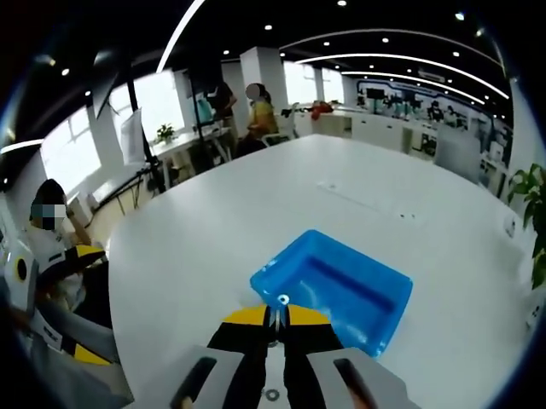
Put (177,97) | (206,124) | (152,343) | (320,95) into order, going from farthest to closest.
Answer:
(320,95) > (177,97) > (206,124) > (152,343)

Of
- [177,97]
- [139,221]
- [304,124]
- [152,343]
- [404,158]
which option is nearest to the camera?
[152,343]

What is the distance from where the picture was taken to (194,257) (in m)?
0.31

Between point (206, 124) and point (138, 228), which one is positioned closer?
point (138, 228)

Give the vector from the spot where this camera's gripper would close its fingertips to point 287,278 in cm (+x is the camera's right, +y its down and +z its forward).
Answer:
(1.3, 2.6, 12.7)

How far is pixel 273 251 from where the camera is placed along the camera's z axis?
308 millimetres

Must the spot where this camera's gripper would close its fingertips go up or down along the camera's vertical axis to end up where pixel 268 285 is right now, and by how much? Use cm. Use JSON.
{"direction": "down", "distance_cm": 2.9}

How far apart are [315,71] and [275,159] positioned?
20.263 feet

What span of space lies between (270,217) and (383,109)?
18.167 ft

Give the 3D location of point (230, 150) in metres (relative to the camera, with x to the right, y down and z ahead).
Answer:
(-0.605, -0.920, 2.285)

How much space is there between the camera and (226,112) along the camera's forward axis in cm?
205.5

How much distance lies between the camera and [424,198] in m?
0.38

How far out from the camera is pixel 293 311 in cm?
9.3

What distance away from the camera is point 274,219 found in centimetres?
38.2

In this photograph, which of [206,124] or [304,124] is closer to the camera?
[206,124]

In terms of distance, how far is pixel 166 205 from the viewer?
507mm

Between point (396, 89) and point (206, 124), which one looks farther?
point (396, 89)

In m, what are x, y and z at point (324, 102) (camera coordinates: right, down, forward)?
(0.856, -2.002, 2.583)

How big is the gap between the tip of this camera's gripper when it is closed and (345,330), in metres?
0.13

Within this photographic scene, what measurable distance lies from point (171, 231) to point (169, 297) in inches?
7.76

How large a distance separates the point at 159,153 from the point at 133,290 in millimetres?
1860

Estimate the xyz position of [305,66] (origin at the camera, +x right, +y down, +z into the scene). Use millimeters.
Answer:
(982, -4856, 4218)

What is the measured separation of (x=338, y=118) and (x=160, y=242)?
3433mm

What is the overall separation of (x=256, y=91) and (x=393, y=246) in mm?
1958

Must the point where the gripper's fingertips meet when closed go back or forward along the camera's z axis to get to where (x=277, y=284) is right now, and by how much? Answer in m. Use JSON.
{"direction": "forward", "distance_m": 0.117}

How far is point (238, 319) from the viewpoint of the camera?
0.08 m

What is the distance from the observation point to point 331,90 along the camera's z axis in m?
4.98
